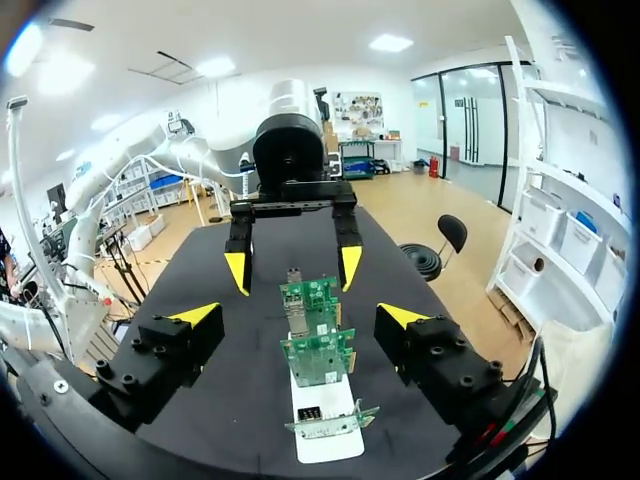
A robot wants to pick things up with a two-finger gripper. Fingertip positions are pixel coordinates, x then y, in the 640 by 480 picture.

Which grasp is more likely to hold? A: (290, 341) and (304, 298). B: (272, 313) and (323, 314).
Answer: B

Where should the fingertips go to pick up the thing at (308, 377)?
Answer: [[277, 344], [359, 335]]

